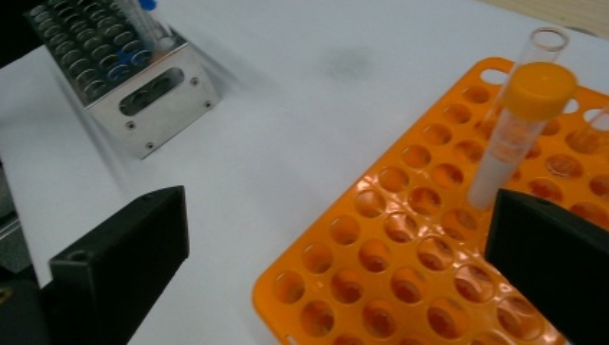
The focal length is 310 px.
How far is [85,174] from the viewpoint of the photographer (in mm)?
315

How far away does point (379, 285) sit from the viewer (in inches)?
6.40

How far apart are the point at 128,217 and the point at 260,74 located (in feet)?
0.972

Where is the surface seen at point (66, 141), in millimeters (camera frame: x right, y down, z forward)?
(-265, -36, 346)

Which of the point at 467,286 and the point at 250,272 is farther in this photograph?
the point at 250,272

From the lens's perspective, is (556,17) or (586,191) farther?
(556,17)

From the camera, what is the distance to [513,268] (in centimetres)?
7.8

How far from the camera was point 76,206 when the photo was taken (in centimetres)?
29.5

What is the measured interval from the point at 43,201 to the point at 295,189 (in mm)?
255

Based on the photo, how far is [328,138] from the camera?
279 millimetres

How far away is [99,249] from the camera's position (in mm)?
61

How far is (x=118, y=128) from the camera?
10.89 inches

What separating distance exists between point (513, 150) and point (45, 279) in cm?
34.6

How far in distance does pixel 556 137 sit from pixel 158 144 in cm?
32.4

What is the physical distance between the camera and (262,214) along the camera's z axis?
0.827 feet

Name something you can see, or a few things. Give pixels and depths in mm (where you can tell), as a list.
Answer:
- orange rack (401, 265): 166 mm
- orange-capped tube (527, 108): 111 mm
- uncapped clear tube (547, 42)

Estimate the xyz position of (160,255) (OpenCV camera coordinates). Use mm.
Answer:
(-37, 21, 79)

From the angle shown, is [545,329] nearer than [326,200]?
Yes
